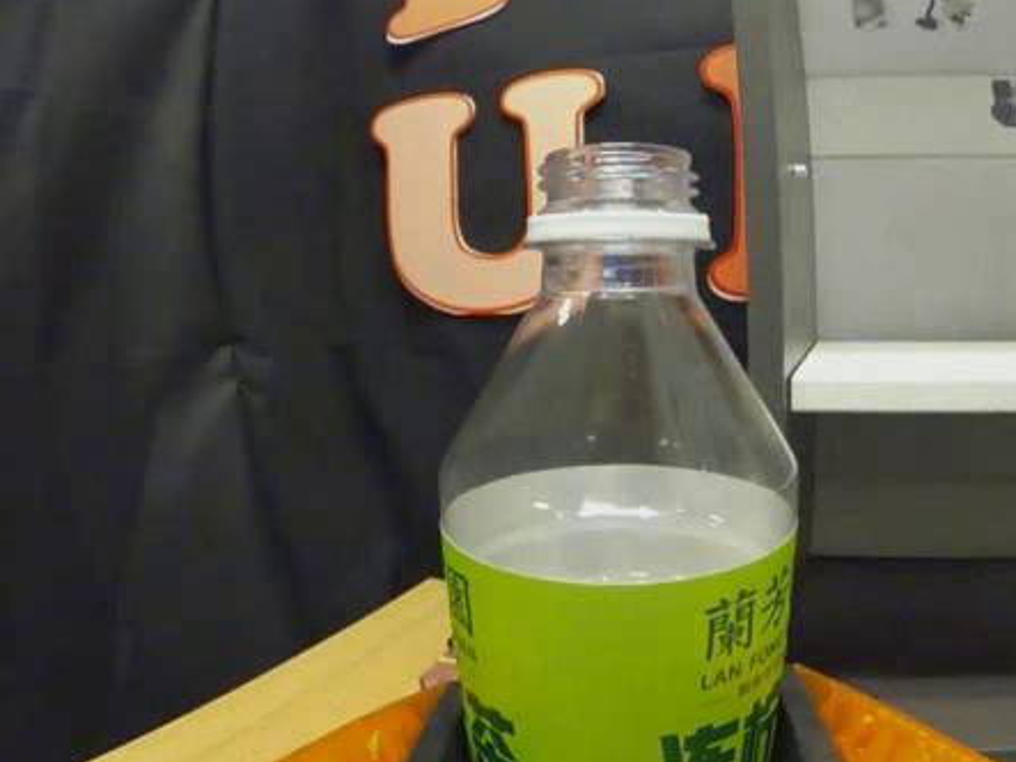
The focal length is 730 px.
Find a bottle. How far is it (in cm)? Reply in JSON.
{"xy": [615, 473], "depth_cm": 10.5}
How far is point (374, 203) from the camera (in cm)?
87.6
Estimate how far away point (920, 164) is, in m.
0.532
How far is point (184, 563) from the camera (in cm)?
79.0
